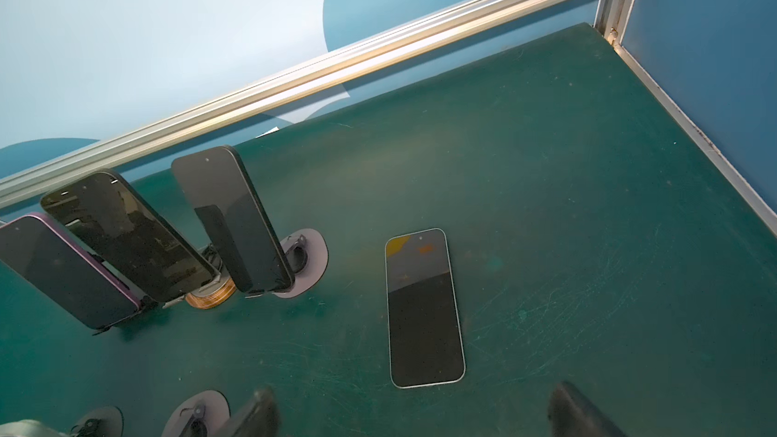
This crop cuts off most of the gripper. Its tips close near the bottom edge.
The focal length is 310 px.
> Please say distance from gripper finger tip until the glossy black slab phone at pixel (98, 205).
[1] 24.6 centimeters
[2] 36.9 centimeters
2
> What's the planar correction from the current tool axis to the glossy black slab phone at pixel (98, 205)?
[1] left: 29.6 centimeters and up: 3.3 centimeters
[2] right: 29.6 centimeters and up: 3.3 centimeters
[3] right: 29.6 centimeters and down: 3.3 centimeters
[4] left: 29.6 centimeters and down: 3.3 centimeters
4
